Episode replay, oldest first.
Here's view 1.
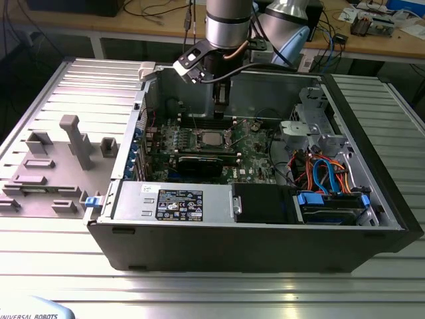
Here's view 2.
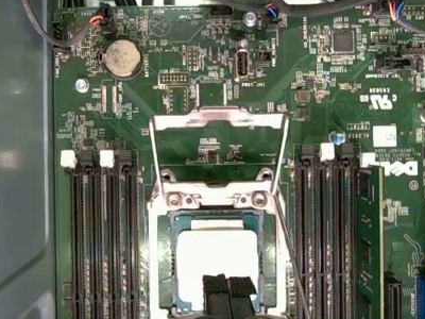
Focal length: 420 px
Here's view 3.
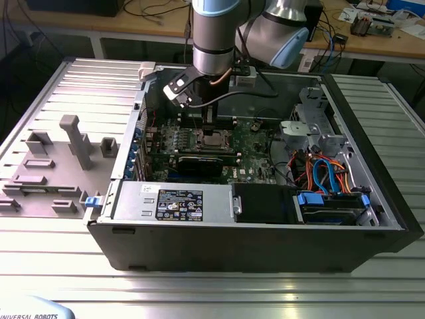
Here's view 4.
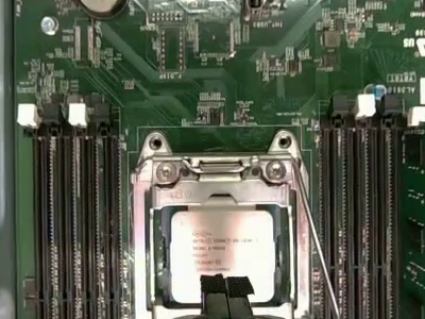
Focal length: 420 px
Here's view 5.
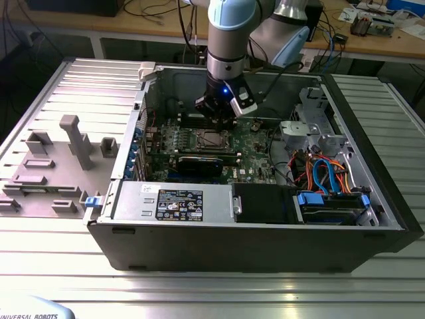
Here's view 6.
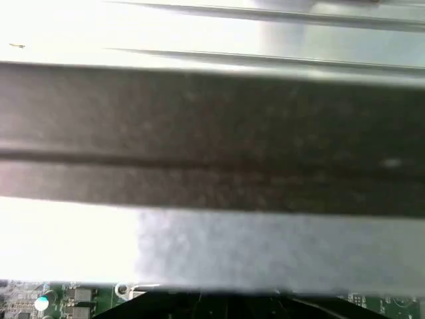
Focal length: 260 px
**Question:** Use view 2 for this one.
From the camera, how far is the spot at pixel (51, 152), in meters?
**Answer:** Approximately 0.231 m.

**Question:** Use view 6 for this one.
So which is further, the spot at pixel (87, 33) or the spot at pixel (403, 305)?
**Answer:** The spot at pixel (87, 33) is more distant.

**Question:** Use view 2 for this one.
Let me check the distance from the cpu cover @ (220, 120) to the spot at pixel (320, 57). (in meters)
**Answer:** ~0.066 m

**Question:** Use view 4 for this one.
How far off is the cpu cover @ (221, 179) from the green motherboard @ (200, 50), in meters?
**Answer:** About 0.056 m.

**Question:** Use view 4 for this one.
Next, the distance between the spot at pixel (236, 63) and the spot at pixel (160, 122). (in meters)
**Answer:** They're about 0.042 m apart.

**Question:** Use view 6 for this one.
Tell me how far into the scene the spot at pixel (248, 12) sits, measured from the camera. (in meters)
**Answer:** I'd estimate 0.210 m.

